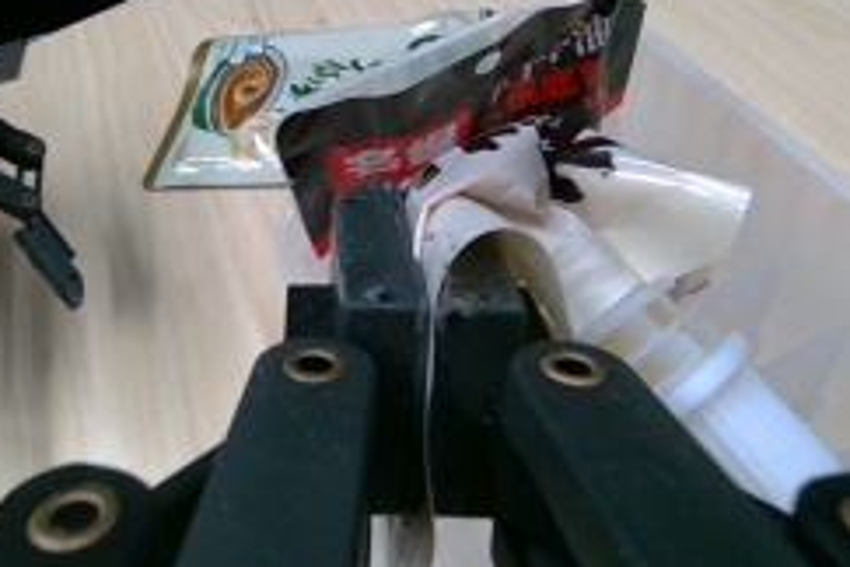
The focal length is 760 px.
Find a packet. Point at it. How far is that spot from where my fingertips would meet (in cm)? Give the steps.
Where the fingertips would meet: pixel (384, 230), depth ≈ 11.2 cm
Packet: pixel (533, 64), depth ≈ 21.0 cm
Ahead = object depth − fingertip depth = 21.0 − 11.2 = 9.8 cm
Right of the fingertips ≈ 4.9 cm
Down from the fingertips ≈ -4.0 cm
Distance = √(ahead² + right² + down²) = √(9.8² + 4.9² + (-4.0)²) = 11.7 cm
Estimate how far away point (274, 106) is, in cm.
40.7
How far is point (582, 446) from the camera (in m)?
0.058
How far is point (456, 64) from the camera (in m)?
0.189
